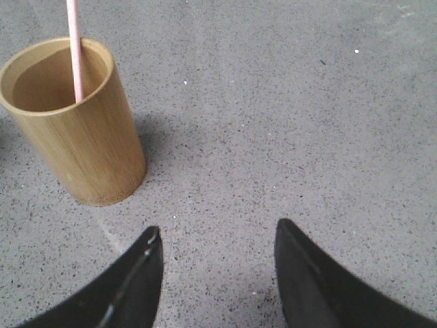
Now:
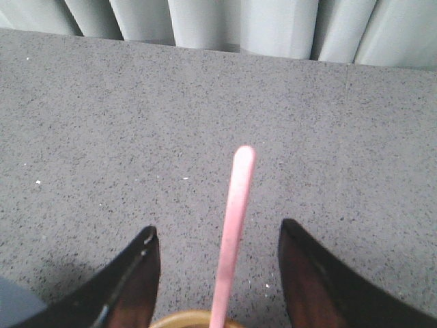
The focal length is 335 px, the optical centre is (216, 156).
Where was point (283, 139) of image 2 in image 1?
[156, 30]
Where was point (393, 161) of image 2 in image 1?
[234, 35]
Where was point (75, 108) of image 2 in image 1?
out of view
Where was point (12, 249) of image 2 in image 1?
out of view
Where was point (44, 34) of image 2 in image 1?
out of view
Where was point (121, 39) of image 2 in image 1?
out of view
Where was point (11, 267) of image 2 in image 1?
out of view
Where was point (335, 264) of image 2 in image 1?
on the gripper
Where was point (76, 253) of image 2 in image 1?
out of view
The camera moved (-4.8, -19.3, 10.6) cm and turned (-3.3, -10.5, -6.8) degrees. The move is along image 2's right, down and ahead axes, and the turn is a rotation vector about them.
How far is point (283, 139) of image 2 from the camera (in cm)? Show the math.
Match in image 1: (156, 30)
Lens distortion: small
Corrected for the turn = (156, 30) rotated by (3.3, 10.5, 6.8) degrees = (234, 6)
Disparity in y = 6 - 139 = -133 px
Pixels from centre = 6 - 156 = -150 px
Depth = (focal length * move down - pixels from centre * move ahead) / disparity = (335 * (-19.3) - (-150) * 10.6) / (-133) = (-6465.5 - (-1590)) / (-133) = -4875.5 / (-133) = 36.7 cm
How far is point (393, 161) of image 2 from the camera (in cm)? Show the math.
Match in image 1: (234, 35)
Lens distortion: small
Corrected for the turn = (234, 35) rotated by (3.3, 10.5, 6.8) degrees = (314, 15)
Disparity in y = 15 - 161 = -146 px
Pixels from centre = 15 - 156 = -141 px
Depth = (focal length * move down - pixels from centre * move ahead) / disparity = (335 * (-19.3) - (-141) * 10.6) / (-146) = (-6465.5 - (-1494.6)) / (-146) = -4970.9 / (-146) = 34.0 cm
